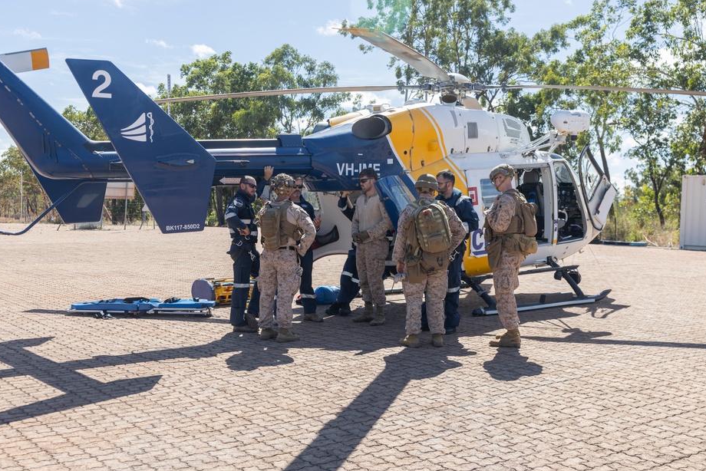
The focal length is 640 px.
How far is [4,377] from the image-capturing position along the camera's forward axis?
562 cm

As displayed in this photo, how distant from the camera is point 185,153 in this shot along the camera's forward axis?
7442 millimetres

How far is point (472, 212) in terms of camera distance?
299 inches

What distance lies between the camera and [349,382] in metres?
5.62

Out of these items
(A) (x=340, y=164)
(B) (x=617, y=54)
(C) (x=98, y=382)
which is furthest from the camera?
(B) (x=617, y=54)

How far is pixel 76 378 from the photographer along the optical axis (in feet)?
18.5

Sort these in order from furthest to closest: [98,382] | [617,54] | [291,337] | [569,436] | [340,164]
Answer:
[617,54]
[340,164]
[291,337]
[98,382]
[569,436]

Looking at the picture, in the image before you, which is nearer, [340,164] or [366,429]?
[366,429]

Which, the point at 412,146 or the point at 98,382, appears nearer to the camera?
the point at 98,382

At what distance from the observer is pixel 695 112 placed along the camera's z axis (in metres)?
28.6

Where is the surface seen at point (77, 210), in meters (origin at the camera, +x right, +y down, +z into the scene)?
(-3.43, -0.31, 7.97)

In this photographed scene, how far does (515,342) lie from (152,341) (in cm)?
399

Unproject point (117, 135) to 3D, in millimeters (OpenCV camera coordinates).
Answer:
(-2580, -1099, 7014)

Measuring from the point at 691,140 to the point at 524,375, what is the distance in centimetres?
2774

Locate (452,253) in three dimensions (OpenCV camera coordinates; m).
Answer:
(1.16, 0.21, 7.47)

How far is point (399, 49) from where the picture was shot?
8.03m

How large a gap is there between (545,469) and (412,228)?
3457mm

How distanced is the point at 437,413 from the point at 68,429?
2.61m

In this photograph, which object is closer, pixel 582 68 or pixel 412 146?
pixel 412 146

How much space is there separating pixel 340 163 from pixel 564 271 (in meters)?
4.14

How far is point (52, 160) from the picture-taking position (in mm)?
7470

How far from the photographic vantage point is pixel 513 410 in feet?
16.1

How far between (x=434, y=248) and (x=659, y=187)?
96.0 feet
